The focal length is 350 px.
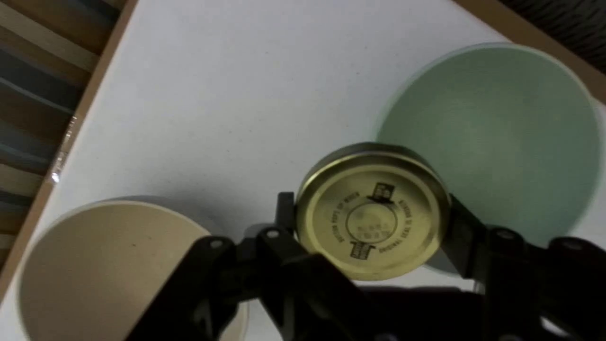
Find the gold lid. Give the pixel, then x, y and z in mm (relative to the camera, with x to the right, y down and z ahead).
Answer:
[371,219], at (29, 20, 150)

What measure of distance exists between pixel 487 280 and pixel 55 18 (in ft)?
1.275

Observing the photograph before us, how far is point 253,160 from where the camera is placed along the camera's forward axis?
0.286 meters

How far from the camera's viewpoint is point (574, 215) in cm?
22.7

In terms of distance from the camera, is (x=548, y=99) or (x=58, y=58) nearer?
(x=548, y=99)

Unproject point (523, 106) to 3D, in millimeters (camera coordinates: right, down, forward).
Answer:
(150, -45, 238)

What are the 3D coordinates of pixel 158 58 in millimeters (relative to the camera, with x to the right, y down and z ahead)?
(-113, -88, 268)

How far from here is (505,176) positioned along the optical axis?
0.889 ft

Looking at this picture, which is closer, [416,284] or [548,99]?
[548,99]

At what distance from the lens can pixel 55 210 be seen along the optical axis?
0.955 feet

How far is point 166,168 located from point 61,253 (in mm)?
93

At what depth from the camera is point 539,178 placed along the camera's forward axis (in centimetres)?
24.9

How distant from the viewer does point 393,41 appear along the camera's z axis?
272 millimetres

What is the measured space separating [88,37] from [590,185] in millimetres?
416

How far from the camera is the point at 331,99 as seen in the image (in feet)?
0.915

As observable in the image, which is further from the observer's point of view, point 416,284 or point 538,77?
point 416,284

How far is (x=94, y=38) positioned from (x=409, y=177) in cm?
32.4

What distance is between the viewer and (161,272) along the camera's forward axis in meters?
0.297
